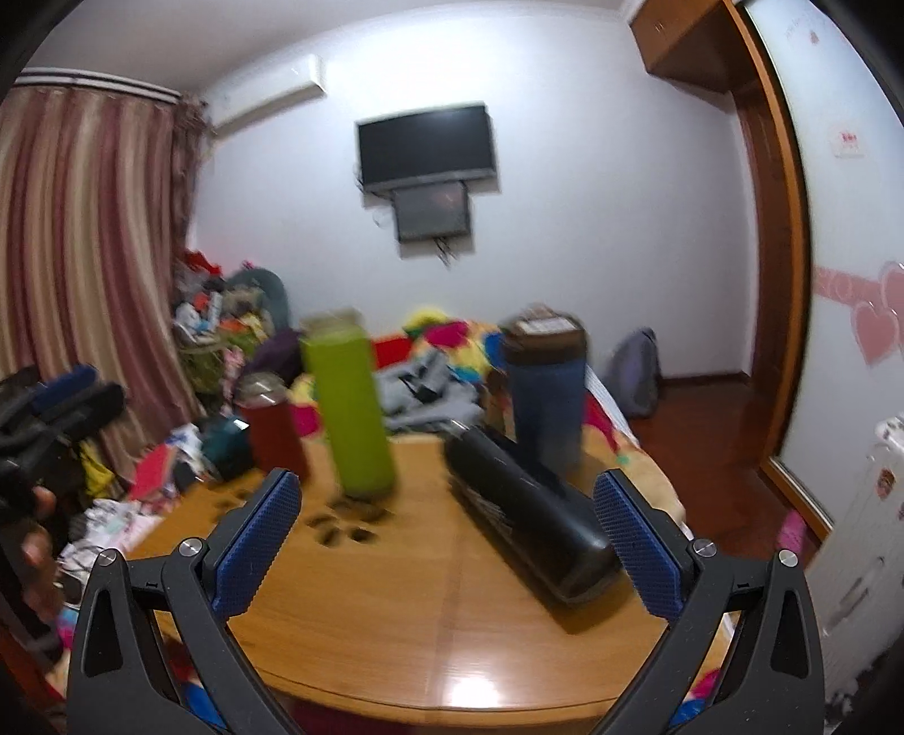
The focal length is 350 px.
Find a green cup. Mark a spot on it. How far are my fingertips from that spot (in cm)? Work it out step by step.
Where the fingertips would meet: at (446, 471), depth ≈ 12.9 cm
Green cup: at (351, 405), depth ≈ 30.3 cm
Ahead = object depth - fingertip depth = 30.3 - 12.9 = 17.4 cm
Right of the fingertips ≈ -8.4 cm
Down from the fingertips ≈ -1.0 cm
Straight-line distance = √(ahead² + right² + down²) = √(17.4² + (-8.4)² + (-1.0)²) = 19.3 cm
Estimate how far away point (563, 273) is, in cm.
178.2
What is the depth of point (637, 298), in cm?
176.3
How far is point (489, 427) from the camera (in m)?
0.318
